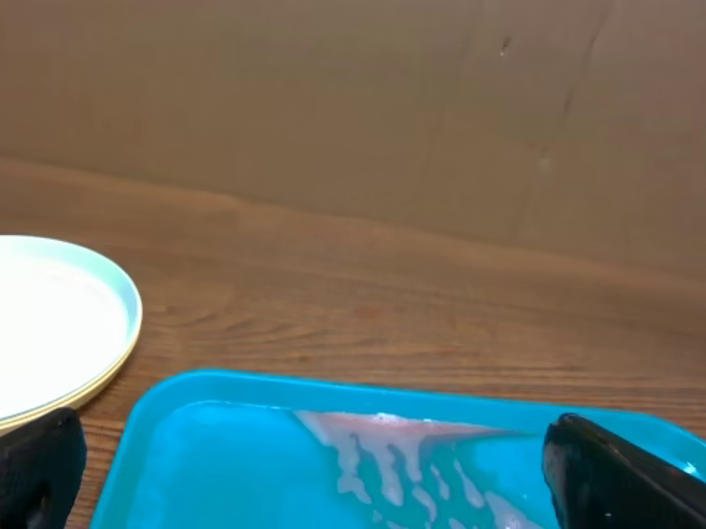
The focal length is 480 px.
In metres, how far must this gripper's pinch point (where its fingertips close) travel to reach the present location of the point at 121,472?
0.191

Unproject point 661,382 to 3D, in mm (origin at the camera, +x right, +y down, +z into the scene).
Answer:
(280, 108, 455)

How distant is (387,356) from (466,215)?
1.026 feet

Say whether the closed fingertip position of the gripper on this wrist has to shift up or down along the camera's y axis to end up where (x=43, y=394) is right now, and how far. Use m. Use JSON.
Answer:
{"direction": "down", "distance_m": 0.044}

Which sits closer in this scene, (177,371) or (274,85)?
(177,371)

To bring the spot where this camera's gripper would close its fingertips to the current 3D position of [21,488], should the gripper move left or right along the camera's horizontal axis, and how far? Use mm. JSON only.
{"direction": "left", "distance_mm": 45}

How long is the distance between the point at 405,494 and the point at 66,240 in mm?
368

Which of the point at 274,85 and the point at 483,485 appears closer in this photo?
the point at 483,485

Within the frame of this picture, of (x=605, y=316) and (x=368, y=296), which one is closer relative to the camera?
(x=368, y=296)

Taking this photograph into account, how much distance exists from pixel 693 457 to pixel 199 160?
558 mm

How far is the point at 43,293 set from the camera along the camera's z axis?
0.337 m

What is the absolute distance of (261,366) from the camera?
13.70 inches

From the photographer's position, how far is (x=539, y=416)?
0.355 m

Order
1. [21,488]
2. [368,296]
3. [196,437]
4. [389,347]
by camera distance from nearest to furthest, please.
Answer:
[21,488]
[196,437]
[389,347]
[368,296]

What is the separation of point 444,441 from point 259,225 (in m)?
0.321

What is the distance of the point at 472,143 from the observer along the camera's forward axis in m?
0.601

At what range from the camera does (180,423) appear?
0.283 m

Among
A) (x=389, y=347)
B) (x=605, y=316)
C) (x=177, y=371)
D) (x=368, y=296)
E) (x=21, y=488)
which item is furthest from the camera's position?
(x=605, y=316)

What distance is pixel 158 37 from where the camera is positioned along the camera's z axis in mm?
512

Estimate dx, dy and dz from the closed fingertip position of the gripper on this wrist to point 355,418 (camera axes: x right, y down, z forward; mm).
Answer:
(9, 69, 227)

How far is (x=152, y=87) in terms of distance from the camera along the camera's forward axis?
53.6 cm

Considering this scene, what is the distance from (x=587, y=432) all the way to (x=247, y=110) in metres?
0.543

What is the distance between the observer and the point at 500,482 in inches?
12.04

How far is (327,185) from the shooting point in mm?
610

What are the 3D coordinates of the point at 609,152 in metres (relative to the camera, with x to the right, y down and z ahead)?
(0.321, -0.141, 0.623)

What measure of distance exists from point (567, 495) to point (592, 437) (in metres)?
0.015

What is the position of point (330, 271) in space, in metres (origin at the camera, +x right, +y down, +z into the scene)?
(-0.025, 0.007, 0.493)
